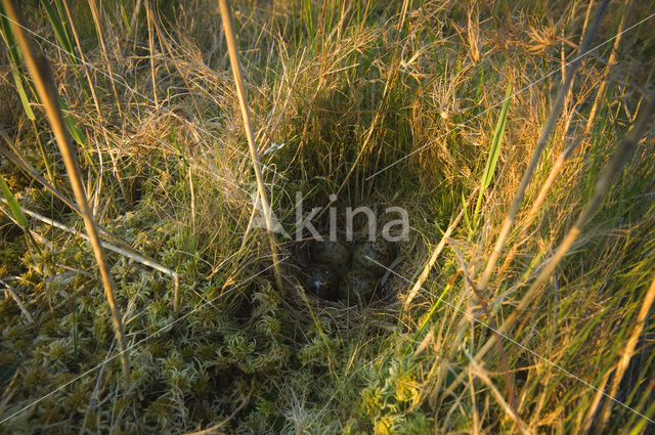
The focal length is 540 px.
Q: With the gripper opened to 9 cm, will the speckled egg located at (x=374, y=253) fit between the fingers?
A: Yes
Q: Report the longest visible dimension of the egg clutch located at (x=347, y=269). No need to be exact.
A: 9 cm
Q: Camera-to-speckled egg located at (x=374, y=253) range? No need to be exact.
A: 55 cm
